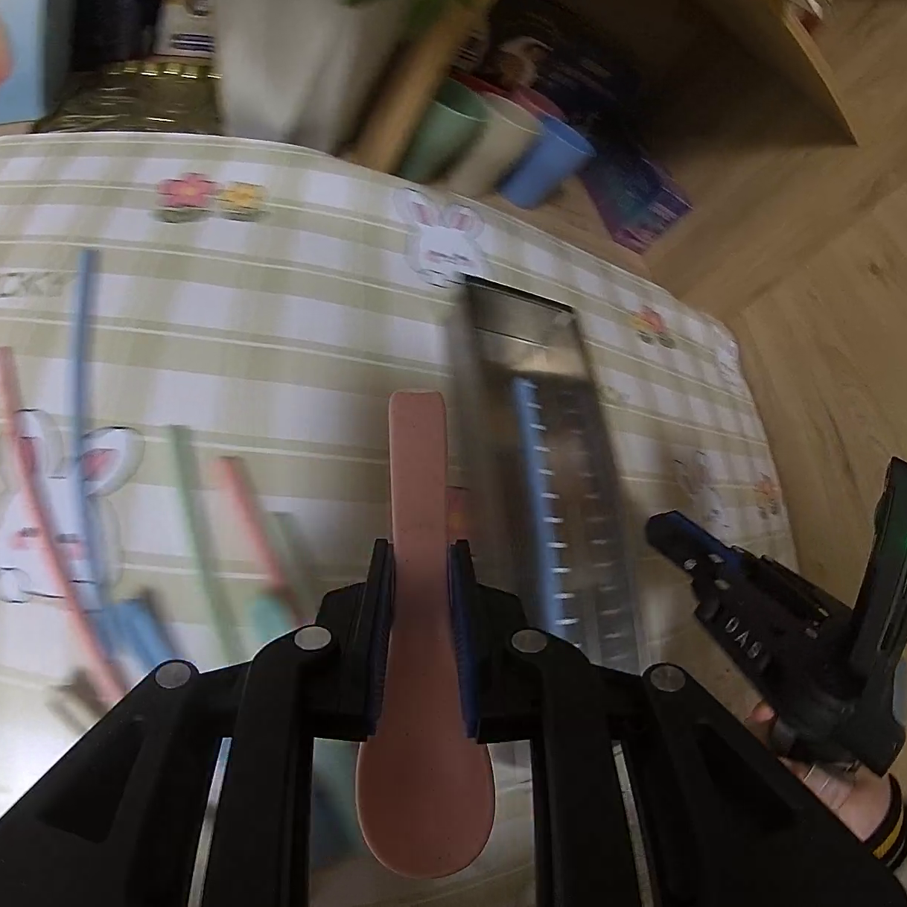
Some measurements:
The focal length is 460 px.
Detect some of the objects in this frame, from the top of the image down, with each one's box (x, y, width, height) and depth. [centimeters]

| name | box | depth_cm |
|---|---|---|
| green cup | [397, 79, 91, 104] | 31.0 |
| beige cup | [448, 94, 93, 103] | 35.4 |
| blue cup | [499, 115, 97, 94] | 39.3 |
| metal tray | [448, 277, 194, 395] | 27.2 |
| green chopstick | [167, 425, 77, 239] | 17.4 |
| pink chopstick | [214, 456, 92, 166] | 20.5 |

